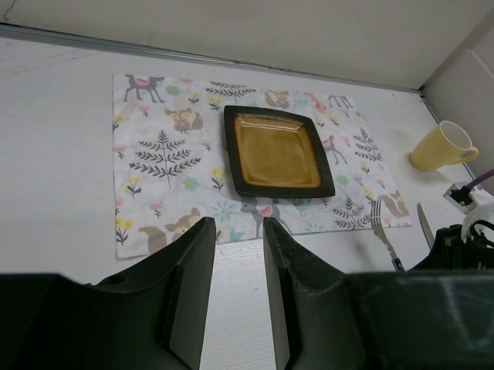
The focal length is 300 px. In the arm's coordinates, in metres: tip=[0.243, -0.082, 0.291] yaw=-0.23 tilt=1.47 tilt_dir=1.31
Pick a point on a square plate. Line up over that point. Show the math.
Square plate: at (279, 161)
Going straight down, the gripper lands at: (176, 321)
Gap right in the image: about 0.153 m
Gap up in the image: about 0.287 m
Image right, in the arm's axes = (cos(yaw), sin(yaw)) = (cos(-0.23), sin(-0.23)) = (0.974, -0.228)
Image up, in the arm's axes = (-sin(yaw), cos(yaw)) = (0.228, 0.974)
Move = gap right * image right + gap up * image up = 0.153 * (0.974, -0.228) + 0.287 * (0.228, 0.974) = (0.214, 0.245) m
Target = tip + move = (0.243, -0.082) + (0.214, 0.245) = (0.457, 0.163) m
Distance to move = sqrt(0.214^2 + 0.245^2) = 0.325 m
Lined up before the move (within 0.02 m)? 0.325 >= 0.02, so no
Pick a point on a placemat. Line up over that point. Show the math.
Placemat: at (172, 166)
Going straight down, the gripper lands at: (176, 321)
Gap right in the image: about -0.037 m
Gap up in the image: about 0.235 m
Image right, in the arm's axes = (cos(yaw), sin(yaw)) = (cos(-0.23), sin(-0.23)) = (0.974, -0.228)
Image up, in the arm's axes = (-sin(yaw), cos(yaw)) = (0.228, 0.974)
Move = gap right * image right + gap up * image up = -0.037 * (0.974, -0.228) + 0.235 * (0.228, 0.974) = (0.018, 0.237) m
Target = tip + move = (0.243, -0.082) + (0.018, 0.237) = (0.261, 0.155) m
Distance to move = sqrt(0.018^2 + 0.237^2) = 0.238 m
Lined up before the move (within 0.02 m)? 0.238 >= 0.02, so no
